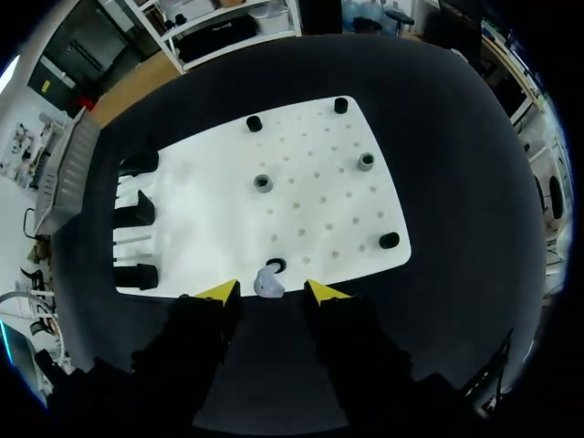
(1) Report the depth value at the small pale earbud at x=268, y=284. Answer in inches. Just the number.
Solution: 4.0
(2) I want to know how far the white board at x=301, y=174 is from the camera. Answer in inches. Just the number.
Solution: 5.7
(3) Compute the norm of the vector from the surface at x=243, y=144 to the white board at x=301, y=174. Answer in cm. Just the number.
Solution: 6.0
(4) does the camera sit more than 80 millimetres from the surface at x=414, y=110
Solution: Yes.
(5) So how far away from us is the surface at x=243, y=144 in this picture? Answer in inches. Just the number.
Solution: 6.3
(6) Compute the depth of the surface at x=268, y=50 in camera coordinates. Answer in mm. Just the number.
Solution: 206
